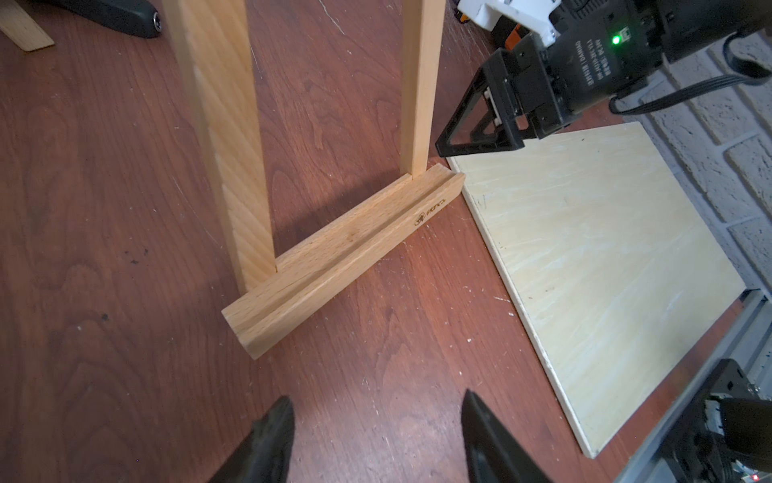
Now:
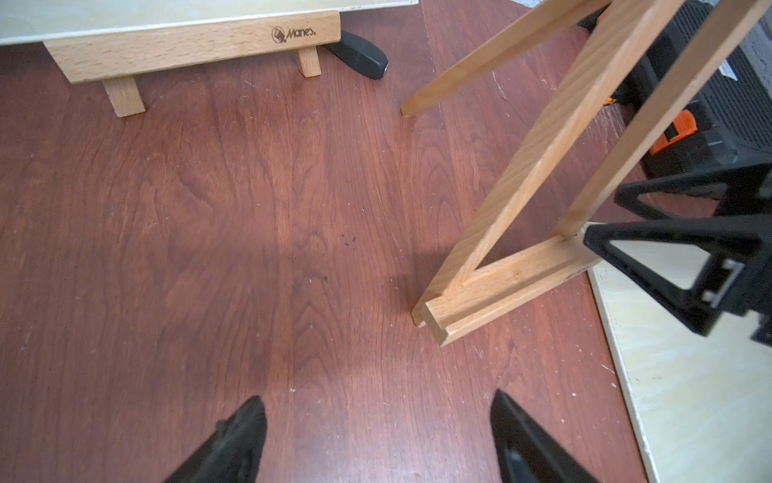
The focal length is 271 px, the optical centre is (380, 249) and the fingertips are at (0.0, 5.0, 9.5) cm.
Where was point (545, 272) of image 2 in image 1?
[387, 222]
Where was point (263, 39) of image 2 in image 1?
out of view
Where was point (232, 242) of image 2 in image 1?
out of view
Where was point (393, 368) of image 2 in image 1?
[230, 397]
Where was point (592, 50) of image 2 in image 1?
out of view
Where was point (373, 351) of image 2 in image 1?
[197, 387]
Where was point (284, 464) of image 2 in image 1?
out of view
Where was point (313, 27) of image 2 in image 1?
out of view
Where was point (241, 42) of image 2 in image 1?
out of view
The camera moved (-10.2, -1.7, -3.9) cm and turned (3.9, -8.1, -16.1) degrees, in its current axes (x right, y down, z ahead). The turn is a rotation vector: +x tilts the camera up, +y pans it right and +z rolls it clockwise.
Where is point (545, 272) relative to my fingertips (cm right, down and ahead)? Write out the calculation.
Same point in image 1: (387, 222)
Lens distortion: small
Without the rotation = (387, 222) rotated by (-3.9, 8.1, 16.1) degrees = (430, 248)
Parallax in x = 430 - 545 = -115 px
Pixels from centre = 430 - 380 = 50 px
Depth = (focal length * move right - pixels from centre * move ahead) / parallax = (271 * (-10.2) - 50 * (-3.9)) / (-115) = (-2764.2 - (-195)) / (-115) = -2569.2 / (-115) = 22.3 cm
Right of the camera ~ 13.7 cm
Down from the camera ~ 1.8 cm
From the fingertips = (right, down, depth) - fingertips = (13.7, 1.8, 22.3) - (0.0, 5.0, 9.5) = (13.7, -3.2, 12.8) cm
Between the fingers? no
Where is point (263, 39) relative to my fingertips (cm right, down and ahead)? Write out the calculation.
Same point in image 1: out of view, so can't triangulate
Depth ~ 21.2 cm
Right of the camera ~ -9.2 cm
Down from the camera ~ -15.4 cm
From the fingertips = (right, down, depth) - fingertips = (-9.2, -15.4, 21.2) - (0.0, 5.0, 9.5) = (-9.2, -20.4, 11.7) cm
Between the fingers? no
